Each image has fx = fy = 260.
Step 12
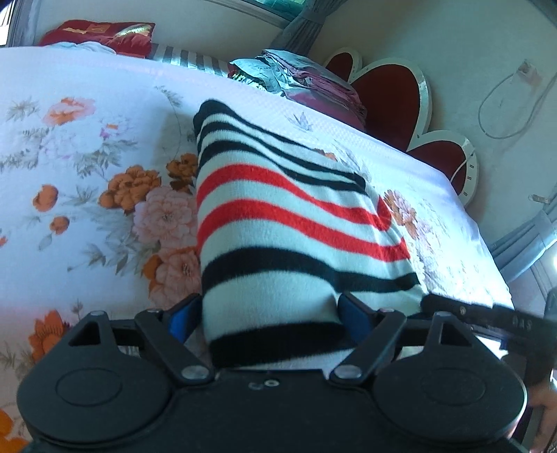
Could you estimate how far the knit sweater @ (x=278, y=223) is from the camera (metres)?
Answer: Looks like 0.150 m.
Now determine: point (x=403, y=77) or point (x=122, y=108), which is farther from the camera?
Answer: point (x=403, y=77)
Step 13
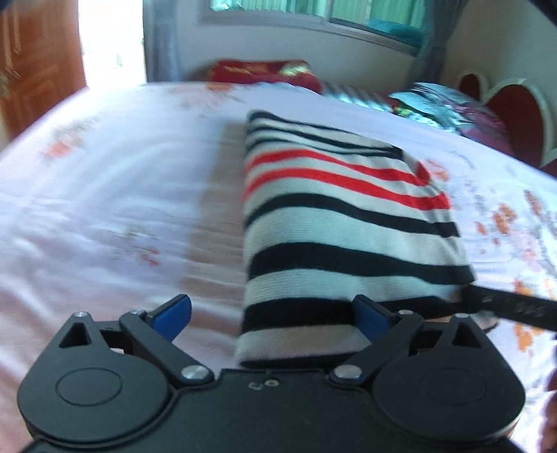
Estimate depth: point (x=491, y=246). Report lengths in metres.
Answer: It's about 0.254 m away.
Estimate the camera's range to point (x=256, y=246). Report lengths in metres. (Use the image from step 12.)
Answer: The camera is 0.134 m from point (x=256, y=246).
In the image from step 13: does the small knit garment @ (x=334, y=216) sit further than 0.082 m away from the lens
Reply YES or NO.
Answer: YES
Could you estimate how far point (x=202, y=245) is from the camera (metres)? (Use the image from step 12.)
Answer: About 0.144 m from the camera.
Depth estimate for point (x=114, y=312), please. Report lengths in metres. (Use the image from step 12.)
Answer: The depth is 0.123 m.
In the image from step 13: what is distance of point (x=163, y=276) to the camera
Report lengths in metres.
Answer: 0.187 m.
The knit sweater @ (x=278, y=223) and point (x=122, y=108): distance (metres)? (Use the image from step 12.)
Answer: Straight line: 0.235 m.
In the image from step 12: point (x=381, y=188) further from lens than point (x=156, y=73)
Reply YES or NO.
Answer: YES
